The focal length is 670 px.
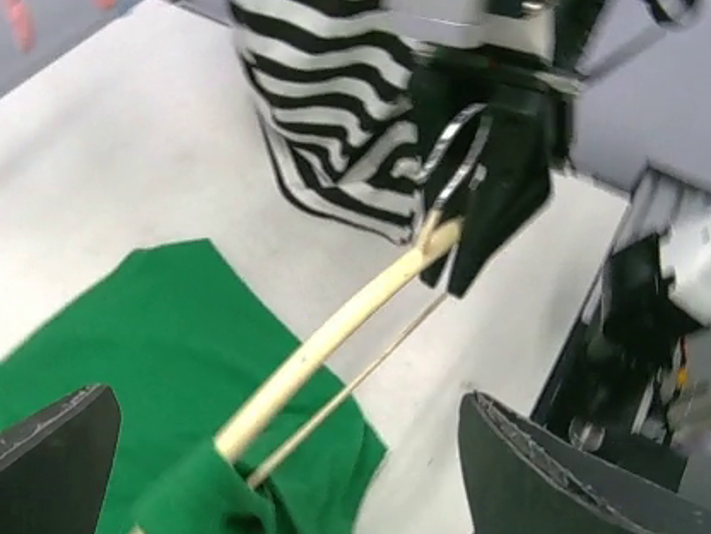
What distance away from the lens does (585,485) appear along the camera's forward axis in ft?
0.30

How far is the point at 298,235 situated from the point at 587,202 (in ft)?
1.09

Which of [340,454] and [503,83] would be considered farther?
[340,454]

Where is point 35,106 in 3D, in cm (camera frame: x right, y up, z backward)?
(-37.9, 18.9, -78.4)

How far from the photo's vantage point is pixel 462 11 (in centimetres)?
26.6

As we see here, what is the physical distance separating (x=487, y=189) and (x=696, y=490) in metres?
0.40

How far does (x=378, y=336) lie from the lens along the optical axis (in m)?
0.64

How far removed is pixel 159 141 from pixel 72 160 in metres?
0.10

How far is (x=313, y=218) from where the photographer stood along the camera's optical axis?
28.43 inches

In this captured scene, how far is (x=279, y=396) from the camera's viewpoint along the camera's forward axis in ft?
0.98

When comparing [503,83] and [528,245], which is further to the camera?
[528,245]

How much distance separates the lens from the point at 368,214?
0.70 metres

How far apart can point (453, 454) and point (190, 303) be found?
0.28m

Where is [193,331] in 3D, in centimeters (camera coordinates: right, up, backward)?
(-14.9, -5.9, -61.1)

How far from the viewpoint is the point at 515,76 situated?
31.0cm

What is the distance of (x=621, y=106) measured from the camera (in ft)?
2.67

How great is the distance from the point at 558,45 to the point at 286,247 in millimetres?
419

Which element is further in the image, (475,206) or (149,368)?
(149,368)

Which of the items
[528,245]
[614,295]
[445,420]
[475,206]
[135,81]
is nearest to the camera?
[475,206]

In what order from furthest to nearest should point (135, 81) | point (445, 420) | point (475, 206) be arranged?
point (135, 81), point (445, 420), point (475, 206)

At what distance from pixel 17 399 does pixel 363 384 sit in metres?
0.30

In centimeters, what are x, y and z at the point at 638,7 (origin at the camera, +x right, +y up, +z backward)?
(29.0, 26.5, -73.6)

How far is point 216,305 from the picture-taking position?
2.062 feet
